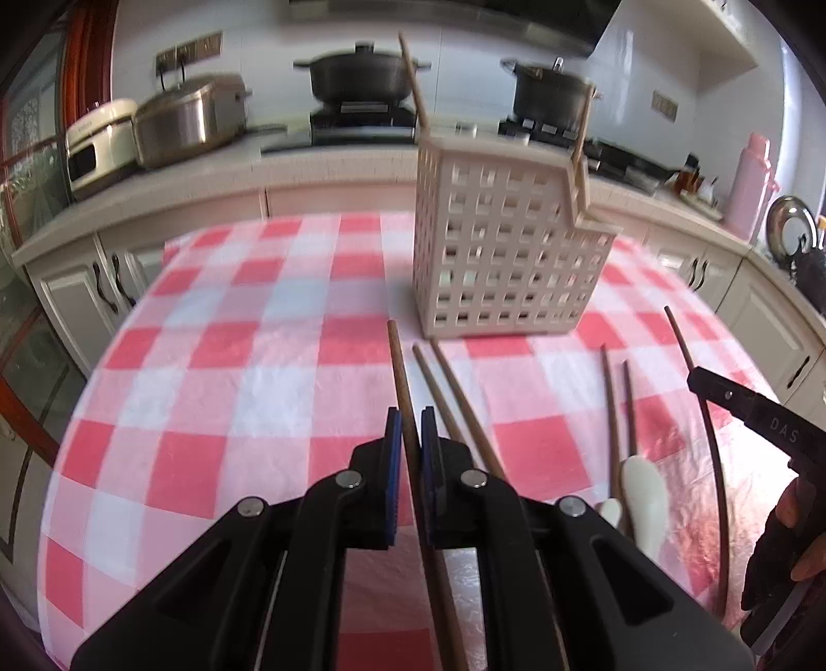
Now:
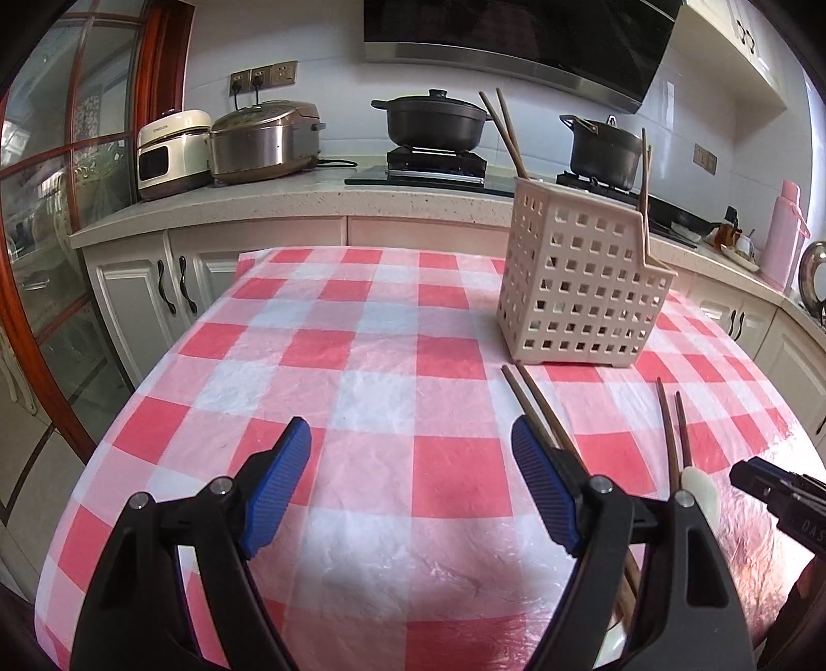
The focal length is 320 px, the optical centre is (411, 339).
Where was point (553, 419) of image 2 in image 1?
[465, 408]
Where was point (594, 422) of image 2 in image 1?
[519, 407]
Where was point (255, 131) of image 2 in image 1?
[175, 111]
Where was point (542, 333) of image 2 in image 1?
[455, 306]
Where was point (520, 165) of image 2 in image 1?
[421, 117]
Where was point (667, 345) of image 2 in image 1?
[617, 302]
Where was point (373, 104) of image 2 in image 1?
[295, 66]
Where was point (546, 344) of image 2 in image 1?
[461, 317]
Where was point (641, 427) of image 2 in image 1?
[577, 408]
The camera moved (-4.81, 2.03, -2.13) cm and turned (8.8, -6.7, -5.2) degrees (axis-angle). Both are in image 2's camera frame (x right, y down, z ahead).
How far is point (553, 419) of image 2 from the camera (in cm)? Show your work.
In image 1: (465, 408)
Lens distortion: too large to triangulate
Depth by eye ≈ 20.4 cm
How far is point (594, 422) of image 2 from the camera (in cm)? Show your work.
In image 1: (519, 407)
Lens distortion: too large to triangulate
Depth by eye ≈ 20.5 cm
